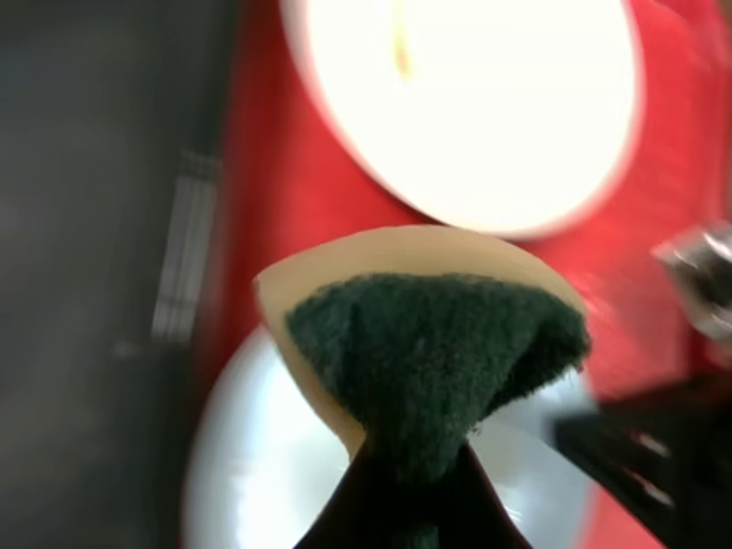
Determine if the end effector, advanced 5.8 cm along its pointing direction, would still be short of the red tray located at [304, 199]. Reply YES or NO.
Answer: YES
